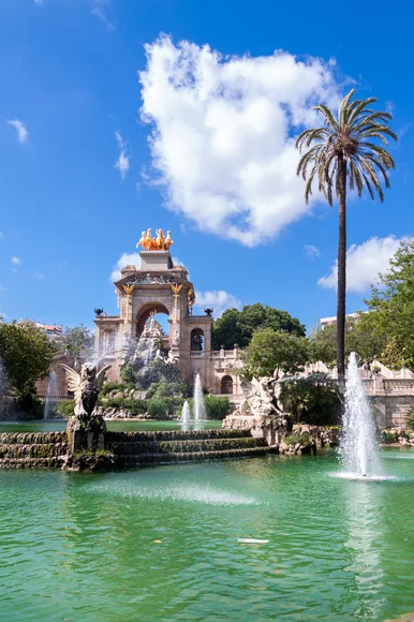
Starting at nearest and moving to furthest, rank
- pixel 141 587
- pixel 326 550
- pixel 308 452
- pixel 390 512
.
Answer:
pixel 141 587
pixel 326 550
pixel 390 512
pixel 308 452

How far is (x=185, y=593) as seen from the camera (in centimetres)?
650

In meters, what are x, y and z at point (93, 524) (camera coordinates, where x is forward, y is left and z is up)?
(9.84, 2.08, -3.93)

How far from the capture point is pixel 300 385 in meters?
26.3

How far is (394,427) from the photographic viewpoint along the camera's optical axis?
92.1 ft

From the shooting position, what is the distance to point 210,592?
652 centimetres

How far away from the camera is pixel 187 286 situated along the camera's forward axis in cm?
6665

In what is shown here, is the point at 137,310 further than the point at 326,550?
Yes

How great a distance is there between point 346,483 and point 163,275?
52.9 m

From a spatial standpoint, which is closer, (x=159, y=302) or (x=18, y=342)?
(x=18, y=342)

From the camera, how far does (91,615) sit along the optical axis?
5.86 m

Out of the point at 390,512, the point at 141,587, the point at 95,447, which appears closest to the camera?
the point at 141,587

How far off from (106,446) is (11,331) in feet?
90.7

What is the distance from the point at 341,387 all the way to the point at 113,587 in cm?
2171

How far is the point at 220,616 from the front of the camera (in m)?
5.84

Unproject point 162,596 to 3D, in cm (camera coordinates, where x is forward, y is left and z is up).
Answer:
(639, 53, -341)

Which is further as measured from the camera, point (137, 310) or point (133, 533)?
point (137, 310)

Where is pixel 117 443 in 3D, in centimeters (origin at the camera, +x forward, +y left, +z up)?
(1859, 310, -459)

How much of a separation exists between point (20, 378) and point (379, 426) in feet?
91.3

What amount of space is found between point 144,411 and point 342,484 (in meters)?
31.9

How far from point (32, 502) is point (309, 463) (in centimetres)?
1065

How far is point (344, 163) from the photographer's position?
94.7 ft

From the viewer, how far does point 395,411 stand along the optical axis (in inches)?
1115
